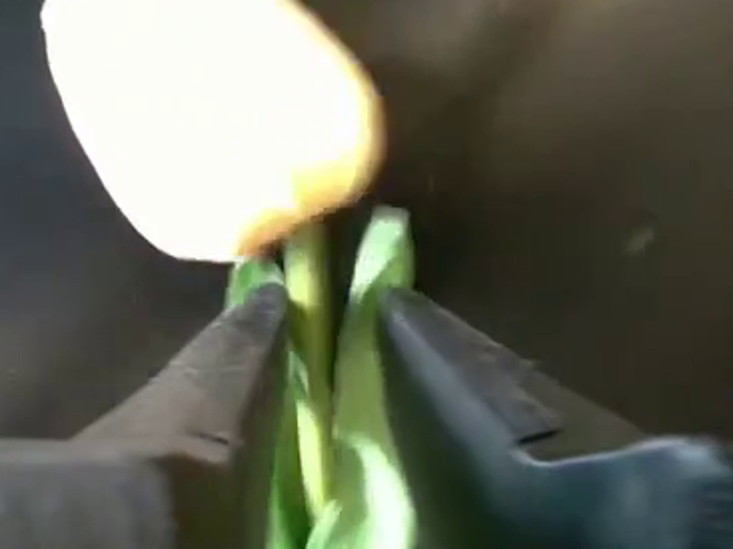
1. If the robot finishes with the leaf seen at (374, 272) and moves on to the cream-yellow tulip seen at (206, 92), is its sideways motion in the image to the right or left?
Left.
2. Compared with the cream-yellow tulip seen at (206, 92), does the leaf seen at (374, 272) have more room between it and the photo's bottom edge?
No.
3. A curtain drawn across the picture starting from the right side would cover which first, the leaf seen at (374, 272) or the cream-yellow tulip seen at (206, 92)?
The leaf.
